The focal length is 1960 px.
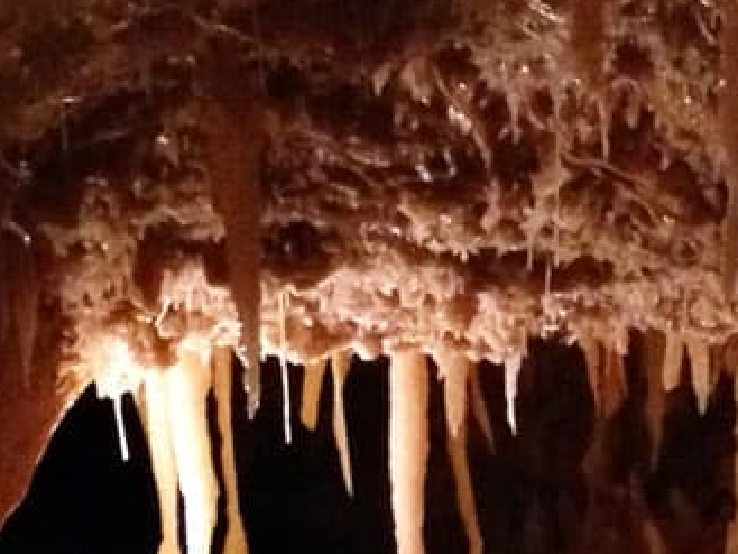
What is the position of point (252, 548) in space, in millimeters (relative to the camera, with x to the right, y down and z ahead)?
(-583, 1363, 9885)

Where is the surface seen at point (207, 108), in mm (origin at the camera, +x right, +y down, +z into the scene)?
(-320, -335, 3970)

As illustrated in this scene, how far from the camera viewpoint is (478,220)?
4.68m

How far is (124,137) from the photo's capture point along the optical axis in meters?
4.18

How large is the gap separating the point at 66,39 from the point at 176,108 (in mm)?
432

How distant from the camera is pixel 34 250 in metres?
4.49

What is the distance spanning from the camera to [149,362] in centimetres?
526

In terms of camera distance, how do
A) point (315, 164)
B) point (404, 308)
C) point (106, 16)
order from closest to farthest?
point (106, 16)
point (315, 164)
point (404, 308)

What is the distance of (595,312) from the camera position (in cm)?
548

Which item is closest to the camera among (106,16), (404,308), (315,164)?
(106,16)

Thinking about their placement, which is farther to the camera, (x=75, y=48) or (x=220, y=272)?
(x=220, y=272)

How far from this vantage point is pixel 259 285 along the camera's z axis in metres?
4.31

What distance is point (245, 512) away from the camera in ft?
32.9

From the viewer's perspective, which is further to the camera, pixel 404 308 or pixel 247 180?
pixel 404 308

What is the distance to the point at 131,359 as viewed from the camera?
5.23 meters

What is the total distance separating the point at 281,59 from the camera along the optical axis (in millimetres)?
3931

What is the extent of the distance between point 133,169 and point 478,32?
0.87 meters

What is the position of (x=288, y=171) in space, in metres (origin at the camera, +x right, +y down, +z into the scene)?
(-0.18, -0.23, 4.41)

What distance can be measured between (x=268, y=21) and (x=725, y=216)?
4.01 ft

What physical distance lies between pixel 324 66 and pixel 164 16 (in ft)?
1.23

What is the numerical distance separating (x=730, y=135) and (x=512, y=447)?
5.65 m

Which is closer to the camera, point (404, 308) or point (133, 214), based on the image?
point (133, 214)

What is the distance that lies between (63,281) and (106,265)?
12cm
